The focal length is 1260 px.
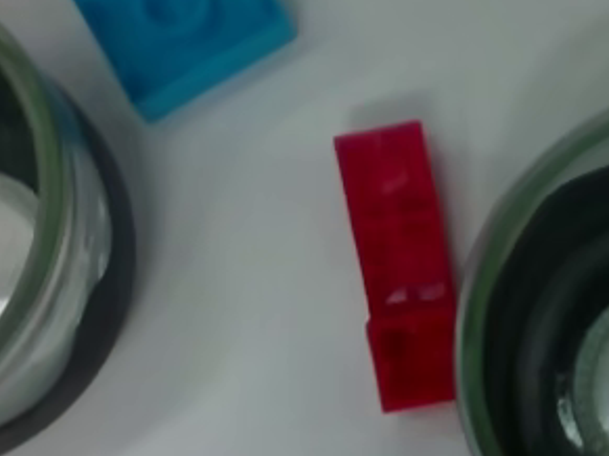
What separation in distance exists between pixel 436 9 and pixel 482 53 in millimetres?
13

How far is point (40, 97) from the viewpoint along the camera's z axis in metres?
0.208

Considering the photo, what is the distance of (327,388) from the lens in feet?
0.745

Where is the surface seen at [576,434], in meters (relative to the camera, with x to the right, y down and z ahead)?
(0.047, 0.036, 0.214)

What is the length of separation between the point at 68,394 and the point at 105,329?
0.042 feet

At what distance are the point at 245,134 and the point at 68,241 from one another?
52 mm

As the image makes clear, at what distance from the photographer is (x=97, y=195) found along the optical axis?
0.218 metres

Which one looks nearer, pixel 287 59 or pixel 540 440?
pixel 540 440

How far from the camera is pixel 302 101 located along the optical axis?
0.242 metres

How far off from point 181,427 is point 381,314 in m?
0.042

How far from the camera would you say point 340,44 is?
0.798ft

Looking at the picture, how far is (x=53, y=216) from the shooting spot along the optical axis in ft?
0.657

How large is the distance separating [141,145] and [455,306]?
0.226 feet

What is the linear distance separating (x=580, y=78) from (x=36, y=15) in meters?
0.107

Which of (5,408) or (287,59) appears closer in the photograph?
(5,408)

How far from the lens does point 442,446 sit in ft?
0.722

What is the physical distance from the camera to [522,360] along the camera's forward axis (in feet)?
0.704

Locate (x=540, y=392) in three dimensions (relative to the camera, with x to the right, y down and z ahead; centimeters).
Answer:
(4.1, 2.8, 21.5)

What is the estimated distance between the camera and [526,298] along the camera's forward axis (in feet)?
0.705

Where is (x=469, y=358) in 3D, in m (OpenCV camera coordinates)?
(0.028, 0.022, 0.210)
